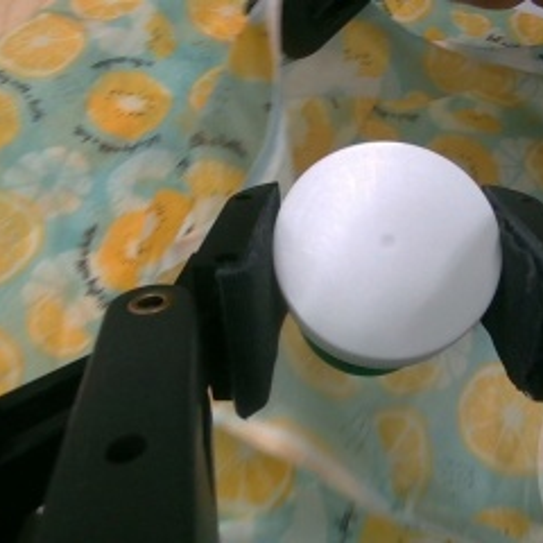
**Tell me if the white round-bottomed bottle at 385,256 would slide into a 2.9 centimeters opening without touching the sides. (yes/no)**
No.

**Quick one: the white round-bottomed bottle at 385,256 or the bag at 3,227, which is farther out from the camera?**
The bag.

